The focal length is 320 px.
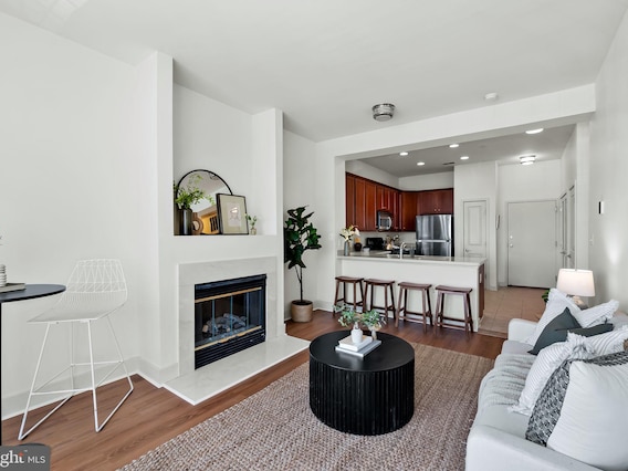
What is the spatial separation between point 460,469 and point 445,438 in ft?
0.86

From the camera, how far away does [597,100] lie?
9.65 ft

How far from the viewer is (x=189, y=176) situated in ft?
11.4

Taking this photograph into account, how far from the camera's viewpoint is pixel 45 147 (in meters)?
2.55

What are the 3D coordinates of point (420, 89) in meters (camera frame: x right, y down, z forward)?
(1.10, -1.50, 3.28)

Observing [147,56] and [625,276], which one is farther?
[147,56]

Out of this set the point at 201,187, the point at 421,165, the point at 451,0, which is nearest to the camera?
the point at 451,0

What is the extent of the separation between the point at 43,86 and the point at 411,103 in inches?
132

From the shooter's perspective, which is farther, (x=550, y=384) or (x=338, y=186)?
(x=338, y=186)

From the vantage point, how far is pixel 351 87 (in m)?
3.33

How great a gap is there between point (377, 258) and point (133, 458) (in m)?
3.78

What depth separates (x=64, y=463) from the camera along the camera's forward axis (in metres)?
1.87

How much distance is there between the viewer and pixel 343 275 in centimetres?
530

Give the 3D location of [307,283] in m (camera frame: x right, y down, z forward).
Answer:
(-0.09, 0.77, 5.16)

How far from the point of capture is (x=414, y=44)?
2.54 metres

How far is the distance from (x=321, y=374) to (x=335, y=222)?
326 centimetres

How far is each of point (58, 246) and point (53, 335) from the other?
0.70m

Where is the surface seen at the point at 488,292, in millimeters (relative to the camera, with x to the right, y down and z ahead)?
(3615, 1178, 6546)

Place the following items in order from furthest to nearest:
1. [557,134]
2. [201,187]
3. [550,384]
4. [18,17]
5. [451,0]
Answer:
[557,134] > [201,187] > [18,17] > [451,0] > [550,384]

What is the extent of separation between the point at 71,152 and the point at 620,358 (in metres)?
3.64

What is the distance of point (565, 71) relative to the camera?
285cm

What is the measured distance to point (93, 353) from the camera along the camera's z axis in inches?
110

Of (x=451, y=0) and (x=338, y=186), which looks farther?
(x=338, y=186)
